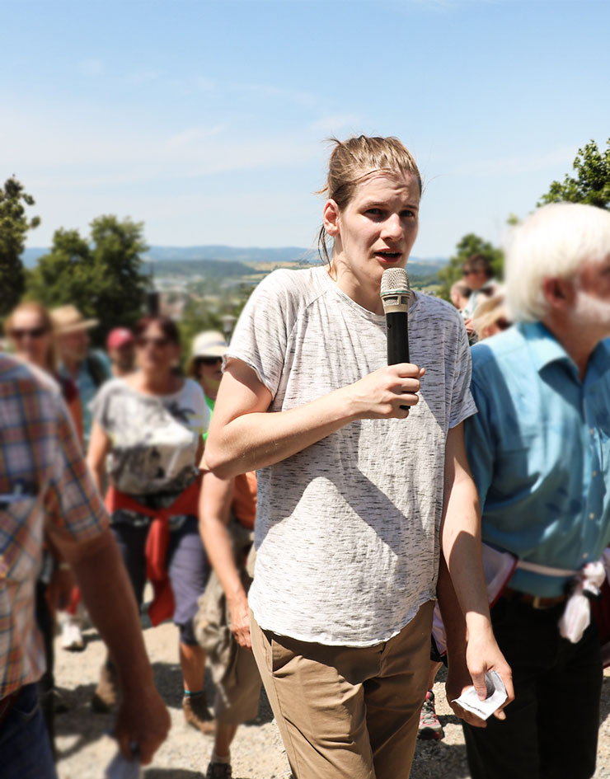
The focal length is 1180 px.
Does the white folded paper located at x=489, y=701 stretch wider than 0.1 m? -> No
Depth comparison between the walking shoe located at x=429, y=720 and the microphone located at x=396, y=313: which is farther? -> The walking shoe
